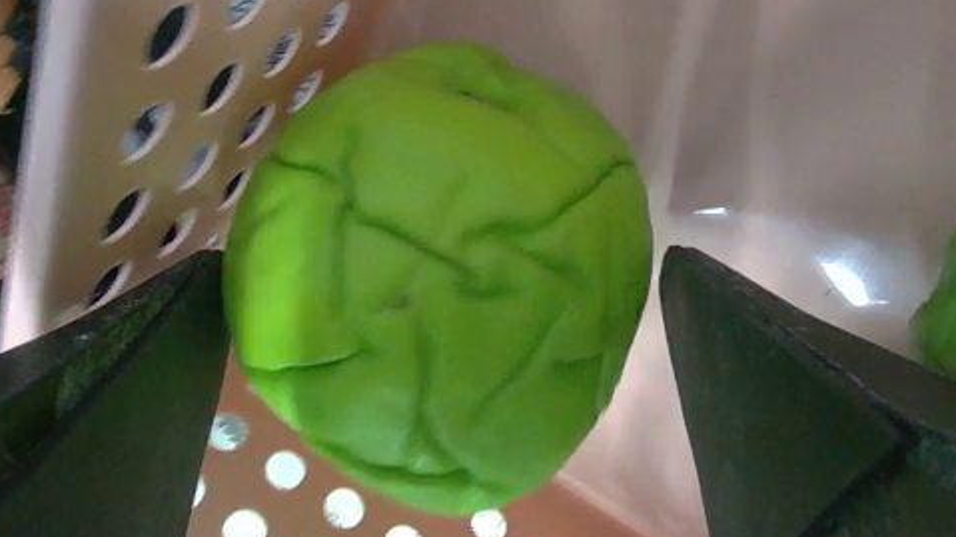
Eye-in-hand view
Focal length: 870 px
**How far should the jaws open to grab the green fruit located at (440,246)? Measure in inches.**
Around 2.4 inches

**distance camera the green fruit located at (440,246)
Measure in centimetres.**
Around 11.8 centimetres

